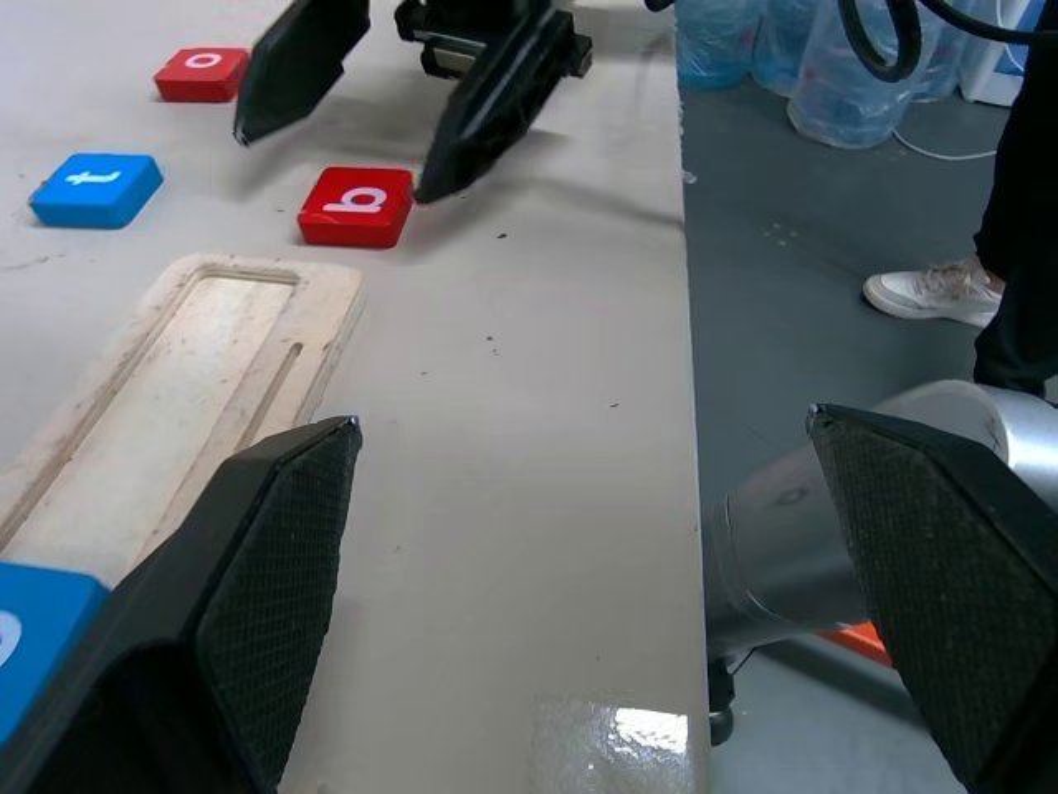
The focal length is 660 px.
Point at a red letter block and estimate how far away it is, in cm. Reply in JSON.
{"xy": [357, 205], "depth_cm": 20.2}
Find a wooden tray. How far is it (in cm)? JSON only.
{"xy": [222, 363], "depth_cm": 16.9}
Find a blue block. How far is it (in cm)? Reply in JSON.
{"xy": [96, 191], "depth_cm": 20.9}
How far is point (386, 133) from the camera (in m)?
0.25
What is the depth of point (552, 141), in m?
0.24
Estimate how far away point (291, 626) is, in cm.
7.5
